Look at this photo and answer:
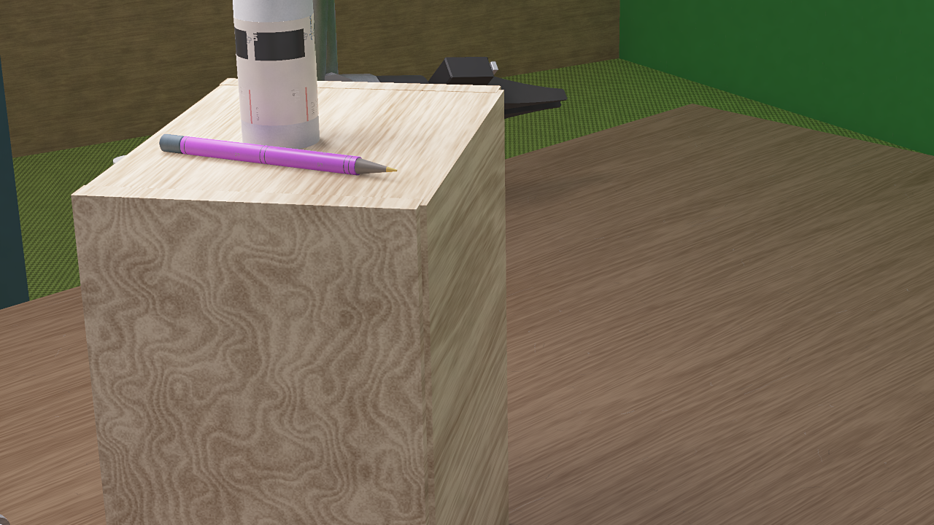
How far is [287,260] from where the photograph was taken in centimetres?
84.2

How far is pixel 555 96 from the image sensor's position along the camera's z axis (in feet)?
5.866

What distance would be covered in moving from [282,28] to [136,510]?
0.919 ft

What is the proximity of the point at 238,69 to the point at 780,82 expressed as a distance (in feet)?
14.519

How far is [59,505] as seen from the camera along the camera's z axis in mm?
1199

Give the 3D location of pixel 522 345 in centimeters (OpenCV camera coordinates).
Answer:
(4.9, 7.4, 146.4)

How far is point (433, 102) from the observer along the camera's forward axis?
1019 millimetres

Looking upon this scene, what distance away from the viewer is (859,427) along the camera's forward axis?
129.5cm

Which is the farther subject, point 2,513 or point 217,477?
point 2,513

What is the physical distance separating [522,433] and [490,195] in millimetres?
335

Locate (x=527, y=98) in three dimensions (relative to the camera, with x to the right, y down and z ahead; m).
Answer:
(0.066, -0.177, 1.762)

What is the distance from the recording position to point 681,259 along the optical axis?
1.663 meters

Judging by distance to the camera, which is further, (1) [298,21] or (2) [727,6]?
(2) [727,6]

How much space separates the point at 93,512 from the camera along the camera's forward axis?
1.188 meters

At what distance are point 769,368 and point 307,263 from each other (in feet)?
2.189

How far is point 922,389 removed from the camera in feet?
4.464
